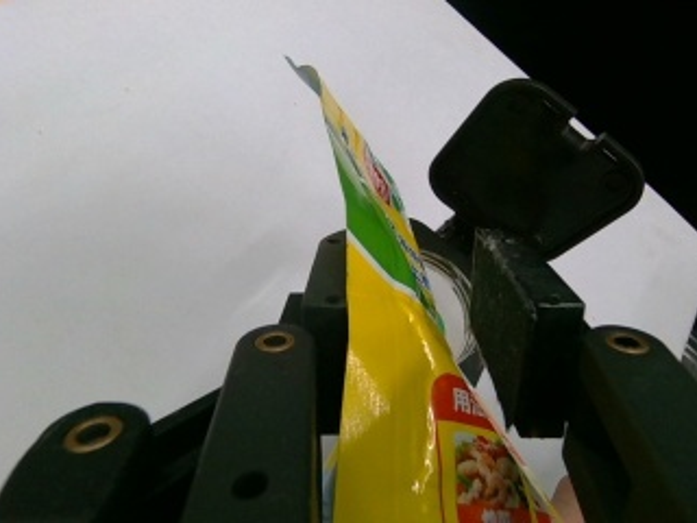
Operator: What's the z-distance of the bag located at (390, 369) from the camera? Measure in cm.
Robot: 8.1 centimetres.
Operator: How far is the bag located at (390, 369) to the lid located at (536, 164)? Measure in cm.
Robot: 13.9 centimetres.
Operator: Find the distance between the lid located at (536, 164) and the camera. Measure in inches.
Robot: 7.4 inches.
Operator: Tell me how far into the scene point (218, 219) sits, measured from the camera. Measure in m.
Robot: 0.285 metres.
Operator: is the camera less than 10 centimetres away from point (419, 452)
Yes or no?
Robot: Yes.
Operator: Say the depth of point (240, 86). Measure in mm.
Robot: 328 millimetres.
